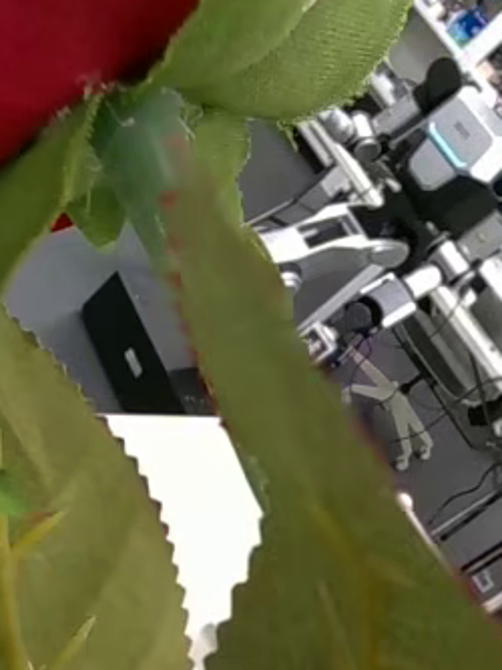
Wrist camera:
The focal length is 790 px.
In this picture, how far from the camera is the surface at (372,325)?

201.5 centimeters

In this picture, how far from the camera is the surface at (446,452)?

385.1 centimeters

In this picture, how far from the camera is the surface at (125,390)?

229.6 centimeters

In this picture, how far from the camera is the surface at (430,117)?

221.4 centimeters

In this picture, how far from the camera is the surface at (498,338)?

306.1 centimeters

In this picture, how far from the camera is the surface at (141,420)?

76.2 centimeters

